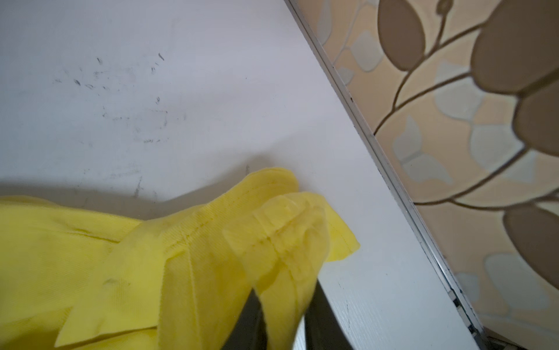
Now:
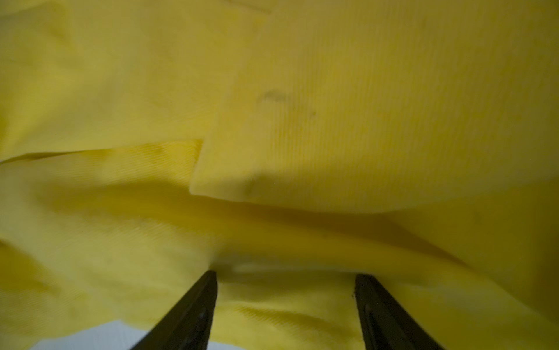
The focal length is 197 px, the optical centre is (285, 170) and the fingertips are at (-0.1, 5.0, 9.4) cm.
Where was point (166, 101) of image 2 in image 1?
[48, 290]
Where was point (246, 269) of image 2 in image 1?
out of view
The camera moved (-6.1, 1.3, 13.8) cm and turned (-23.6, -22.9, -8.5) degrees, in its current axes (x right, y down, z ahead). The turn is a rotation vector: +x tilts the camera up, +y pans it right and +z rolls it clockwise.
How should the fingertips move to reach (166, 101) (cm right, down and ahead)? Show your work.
Match in image 1: (48, 290)
Lens distortion: small, but non-square pixels can throw off triangulation
Depth by eye ≈ 7.8 cm
Right of the camera ≈ -4.8 cm
Down from the camera ≈ -2.6 cm
From the fingertips = (right, down, depth) − fingertips = (-4.8, -2.6, 7.8) − (-0.1, 5.0, 9.4) = (-4.7, -7.6, -1.6) cm
Between the fingers? no
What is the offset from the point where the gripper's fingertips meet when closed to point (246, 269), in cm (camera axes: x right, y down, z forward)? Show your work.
Match in image 1: out of view, so can't triangulate
Depth by eye ≈ 9.3 cm
Right of the camera ≈ -1.9 cm
Down from the camera ≈ 4.4 cm
From the fingertips = (right, down, depth) − fingertips = (-1.9, 4.4, 9.3) − (-0.1, 5.0, 9.4) = (-1.8, -0.6, -0.1) cm
Between the fingers? yes
